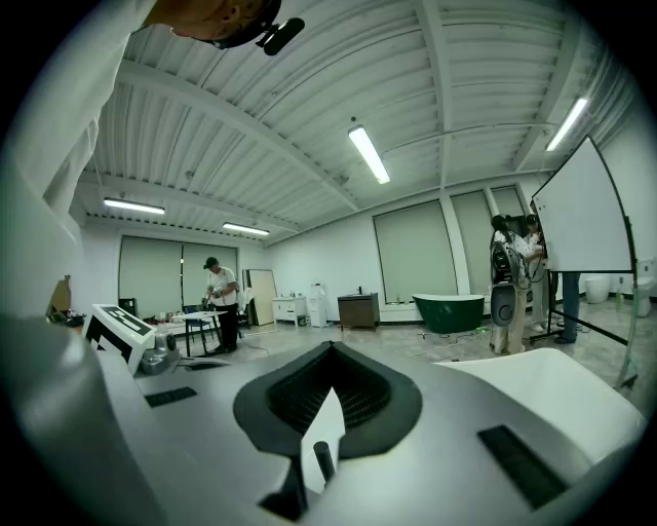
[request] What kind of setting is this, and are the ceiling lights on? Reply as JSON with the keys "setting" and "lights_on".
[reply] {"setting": "large indoor room like a workshop or studio", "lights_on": true}
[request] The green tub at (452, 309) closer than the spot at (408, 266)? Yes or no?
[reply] yes
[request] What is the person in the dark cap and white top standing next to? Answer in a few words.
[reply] a white-topped table
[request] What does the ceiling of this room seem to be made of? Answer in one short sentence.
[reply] It seems to be made of corrugated metal sheets painted white.
